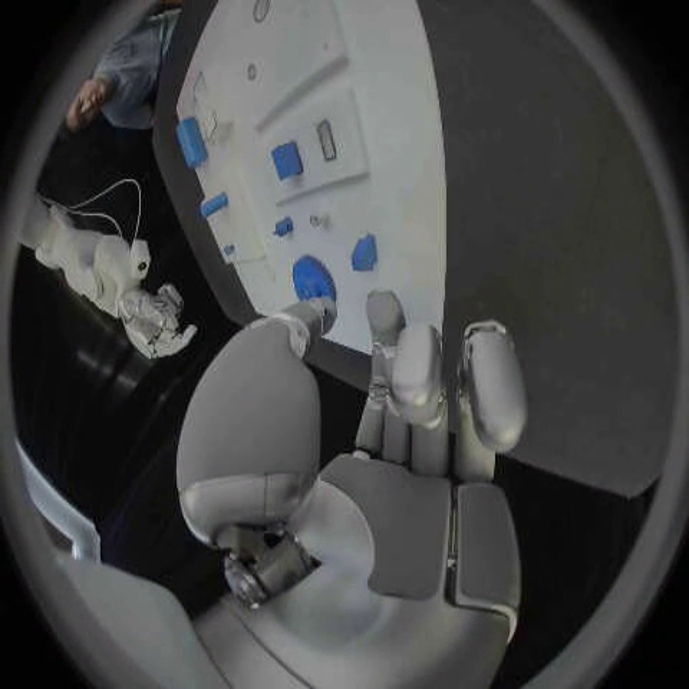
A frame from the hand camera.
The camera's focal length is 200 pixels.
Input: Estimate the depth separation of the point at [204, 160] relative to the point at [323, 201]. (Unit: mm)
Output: With the point at [323, 201] set to zero depth, the point at [204, 160] sits at 32 millimeters.
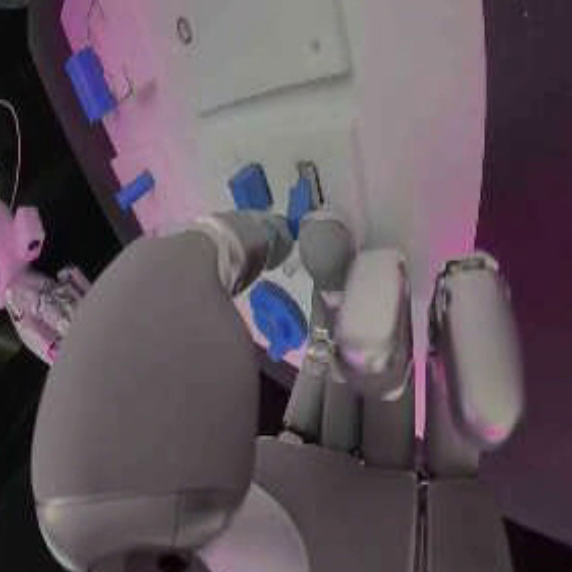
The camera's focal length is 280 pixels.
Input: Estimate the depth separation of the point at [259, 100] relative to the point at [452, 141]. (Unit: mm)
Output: With the point at [452, 141] set to zero depth, the point at [259, 100] sits at 43 millimeters.
